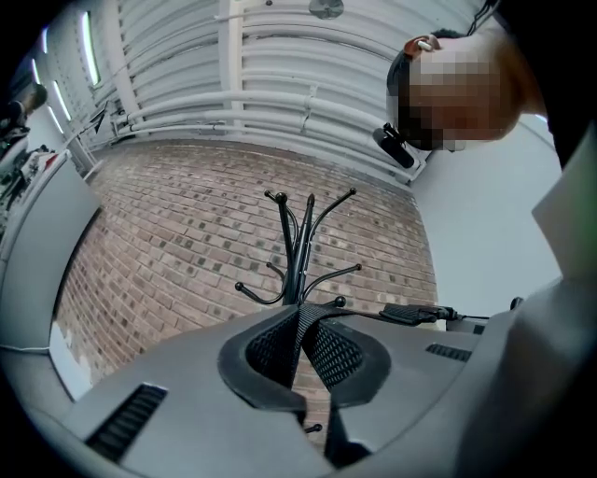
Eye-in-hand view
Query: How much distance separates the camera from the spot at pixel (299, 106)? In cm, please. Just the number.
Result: 82.9
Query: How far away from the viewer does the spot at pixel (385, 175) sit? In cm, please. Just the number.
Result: 120.6
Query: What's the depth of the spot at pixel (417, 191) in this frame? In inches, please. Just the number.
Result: 43.2
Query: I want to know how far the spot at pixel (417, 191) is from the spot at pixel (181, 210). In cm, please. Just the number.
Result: 191.7
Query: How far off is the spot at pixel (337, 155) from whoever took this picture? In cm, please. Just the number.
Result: 115.8
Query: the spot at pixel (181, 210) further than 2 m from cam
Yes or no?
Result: No.
